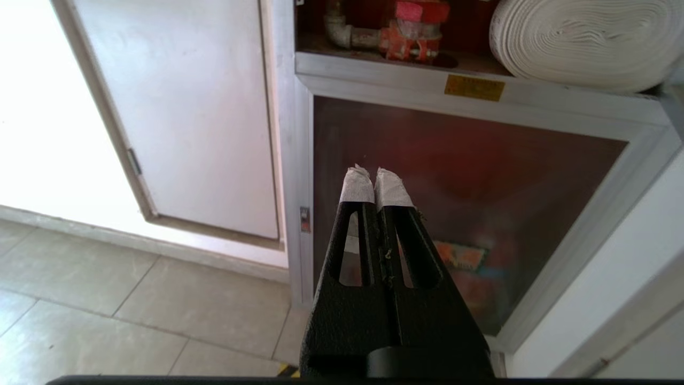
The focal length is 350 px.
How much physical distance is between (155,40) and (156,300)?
2.970ft

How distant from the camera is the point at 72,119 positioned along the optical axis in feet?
3.512

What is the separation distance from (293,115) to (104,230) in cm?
118.3

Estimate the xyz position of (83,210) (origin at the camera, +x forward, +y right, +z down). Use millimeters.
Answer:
(1372, -1039, 69)

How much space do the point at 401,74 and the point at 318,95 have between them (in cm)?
15.7

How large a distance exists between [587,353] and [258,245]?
1.002 meters

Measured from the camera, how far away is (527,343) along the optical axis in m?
0.976

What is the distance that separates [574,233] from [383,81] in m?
0.504

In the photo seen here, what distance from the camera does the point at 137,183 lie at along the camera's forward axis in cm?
123.1

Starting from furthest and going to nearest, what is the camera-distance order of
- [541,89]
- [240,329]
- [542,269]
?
[240,329], [542,269], [541,89]

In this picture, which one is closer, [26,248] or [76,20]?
[76,20]

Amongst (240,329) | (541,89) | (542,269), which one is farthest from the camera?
(240,329)

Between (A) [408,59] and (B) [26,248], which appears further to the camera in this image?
(B) [26,248]

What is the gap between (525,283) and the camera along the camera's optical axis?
2.782 ft

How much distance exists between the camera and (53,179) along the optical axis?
1283 millimetres

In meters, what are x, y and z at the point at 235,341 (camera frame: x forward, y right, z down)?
(1.188, -0.374, 0.505)

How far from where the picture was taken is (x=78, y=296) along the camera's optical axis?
4.175 ft

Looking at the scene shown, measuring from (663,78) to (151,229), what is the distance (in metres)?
1.525

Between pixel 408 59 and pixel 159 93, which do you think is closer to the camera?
pixel 408 59

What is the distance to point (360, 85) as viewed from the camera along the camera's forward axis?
617mm

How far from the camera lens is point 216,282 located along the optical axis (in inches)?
53.24

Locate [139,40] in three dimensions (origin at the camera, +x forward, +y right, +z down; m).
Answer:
(0.889, -0.528, -0.393)

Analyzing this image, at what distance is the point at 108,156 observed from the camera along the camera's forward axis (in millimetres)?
1145
